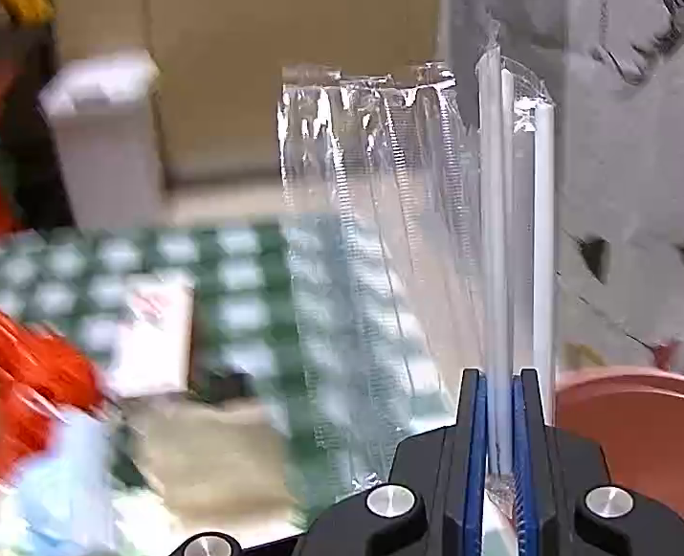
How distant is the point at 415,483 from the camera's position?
89mm

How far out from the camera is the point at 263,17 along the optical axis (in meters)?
1.136

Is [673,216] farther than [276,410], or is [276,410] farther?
[673,216]

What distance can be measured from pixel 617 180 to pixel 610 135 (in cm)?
5.1

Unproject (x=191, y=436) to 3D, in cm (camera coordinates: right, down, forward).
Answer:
(-8.0, 8.0, 28.8)

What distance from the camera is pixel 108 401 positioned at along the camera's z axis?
370 millimetres

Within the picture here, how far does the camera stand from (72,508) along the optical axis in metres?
0.258

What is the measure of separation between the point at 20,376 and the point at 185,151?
3.305ft

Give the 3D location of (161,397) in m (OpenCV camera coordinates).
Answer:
(-0.118, 0.075, 0.359)

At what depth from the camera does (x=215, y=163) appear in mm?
1305

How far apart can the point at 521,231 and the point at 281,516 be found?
0.244 meters

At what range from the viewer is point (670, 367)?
56.2cm

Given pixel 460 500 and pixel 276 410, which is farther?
pixel 276 410

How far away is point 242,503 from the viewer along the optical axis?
0.314 meters

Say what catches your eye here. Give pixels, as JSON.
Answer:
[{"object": "glossy clear plastic wrapper", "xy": [395, 228]}]

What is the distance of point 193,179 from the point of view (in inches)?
51.79

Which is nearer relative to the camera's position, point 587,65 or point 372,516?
point 372,516

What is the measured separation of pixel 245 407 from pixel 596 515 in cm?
23.7
